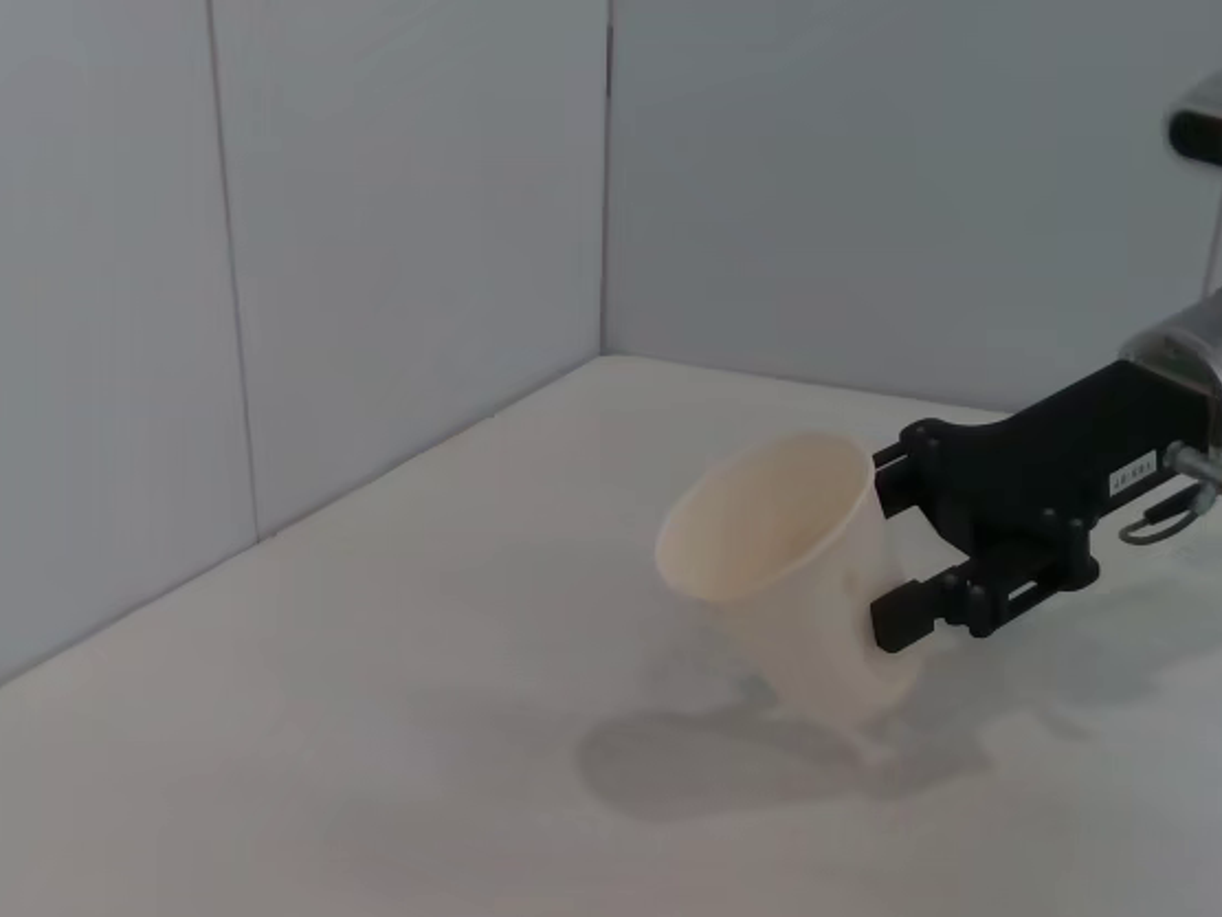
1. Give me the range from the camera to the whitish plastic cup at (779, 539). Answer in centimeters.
46.6 centimeters
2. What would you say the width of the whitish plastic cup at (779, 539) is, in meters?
0.063 meters
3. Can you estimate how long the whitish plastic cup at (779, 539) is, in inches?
3.8 inches
